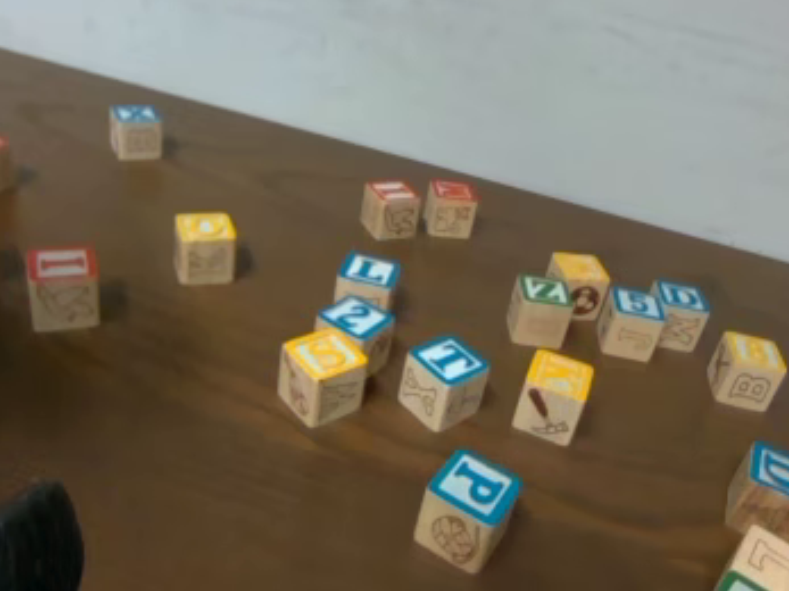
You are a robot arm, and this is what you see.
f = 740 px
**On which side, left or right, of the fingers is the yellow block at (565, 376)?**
Right

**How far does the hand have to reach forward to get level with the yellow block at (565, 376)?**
Around 23.7 centimeters

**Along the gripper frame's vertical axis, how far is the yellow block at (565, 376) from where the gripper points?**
Down 12.5 centimeters

